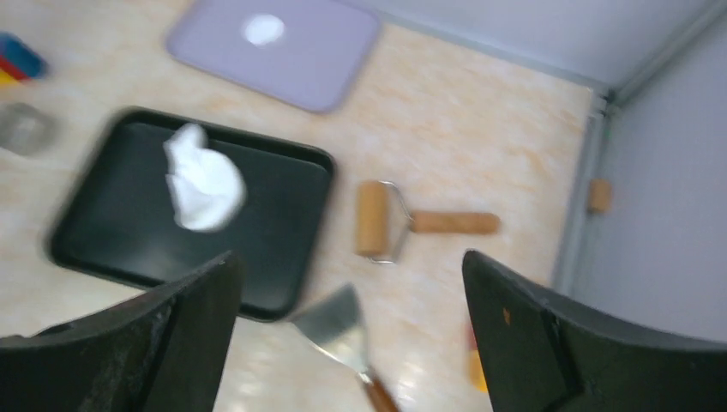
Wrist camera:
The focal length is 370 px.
- At what distance from the camera does the black tray at (283,215) appear (millimeters)? Format: JSON
- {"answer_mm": 508}
- I'm checking: the wooden rolling pin at (375,220) further than 300 millimetres from the camera? Format: JSON
- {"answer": true}
- 930 millimetres: is the wooden handle at (379,395) farther than that from the camera? Format: JSON
- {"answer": false}
- Distance, the spot at (442,242) to the spot at (210,189) (millimeters)? Format: JSON
- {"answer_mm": 324}
- Next, the distance between the black tray at (283,215) and the wooden rolling pin at (375,220). In millimeters, please. Format: JSON
- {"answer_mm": 131}
- Check if the lilac board at (317,52) is closer to camera than the spot at (525,246). Format: JSON
- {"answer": false}
- How far back from the lens is the spot at (304,151) (millimeters)? Format: JSON
- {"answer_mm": 519}
